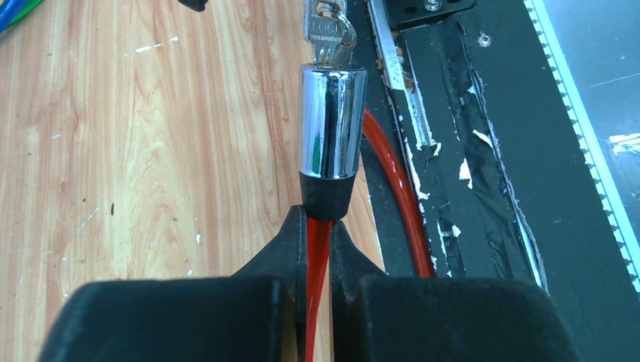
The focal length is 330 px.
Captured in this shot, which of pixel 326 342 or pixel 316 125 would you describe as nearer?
pixel 316 125

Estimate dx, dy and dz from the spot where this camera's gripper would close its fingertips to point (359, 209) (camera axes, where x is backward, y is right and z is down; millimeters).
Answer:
(-90, 25, 0)

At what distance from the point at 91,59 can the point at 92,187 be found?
0.424 feet

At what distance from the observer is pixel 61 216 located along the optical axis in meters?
0.28

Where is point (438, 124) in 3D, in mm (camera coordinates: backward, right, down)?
(-245, 85, -45)

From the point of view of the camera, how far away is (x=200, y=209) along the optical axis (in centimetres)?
25.8

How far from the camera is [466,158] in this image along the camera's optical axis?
9.28 inches

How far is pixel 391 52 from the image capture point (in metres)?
0.27

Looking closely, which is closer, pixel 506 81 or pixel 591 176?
pixel 591 176

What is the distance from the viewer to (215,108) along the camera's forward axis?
27.7cm

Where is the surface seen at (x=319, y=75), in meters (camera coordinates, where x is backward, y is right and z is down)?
(-0.107, -0.002, -0.036)

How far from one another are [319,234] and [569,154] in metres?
0.20

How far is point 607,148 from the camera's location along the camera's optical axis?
0.722ft

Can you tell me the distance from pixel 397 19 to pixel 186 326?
28.4cm

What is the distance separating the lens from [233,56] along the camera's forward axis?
0.29 m

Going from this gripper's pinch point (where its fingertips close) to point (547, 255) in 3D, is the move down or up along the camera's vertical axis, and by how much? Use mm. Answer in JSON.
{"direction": "down", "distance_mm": 28}

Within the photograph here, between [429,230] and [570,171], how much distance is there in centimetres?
10.3

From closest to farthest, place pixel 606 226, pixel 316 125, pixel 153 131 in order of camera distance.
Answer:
pixel 316 125 → pixel 606 226 → pixel 153 131

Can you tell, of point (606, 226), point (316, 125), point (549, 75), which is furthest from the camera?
point (549, 75)

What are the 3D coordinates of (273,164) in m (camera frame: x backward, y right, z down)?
(-0.258, -0.041, -0.016)

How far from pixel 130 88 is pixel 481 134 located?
303 millimetres

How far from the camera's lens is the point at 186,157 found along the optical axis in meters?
0.27

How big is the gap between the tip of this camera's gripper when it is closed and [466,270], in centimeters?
12.5

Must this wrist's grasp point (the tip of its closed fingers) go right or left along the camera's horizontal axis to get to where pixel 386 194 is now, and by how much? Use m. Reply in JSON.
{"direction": "right", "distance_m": 0.046}

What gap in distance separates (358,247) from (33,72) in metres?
0.36

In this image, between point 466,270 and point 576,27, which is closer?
point 466,270

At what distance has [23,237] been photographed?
0.910 ft
